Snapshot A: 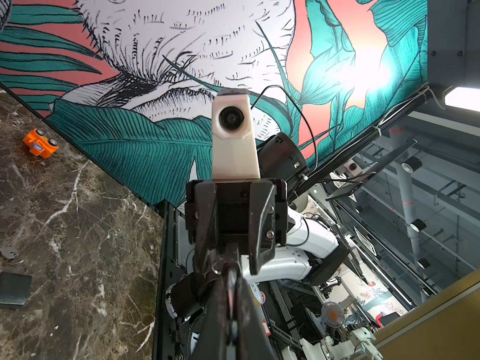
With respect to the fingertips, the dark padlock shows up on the left side of the frame.
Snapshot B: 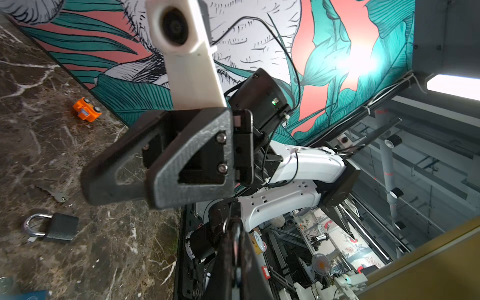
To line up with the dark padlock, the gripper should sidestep left.
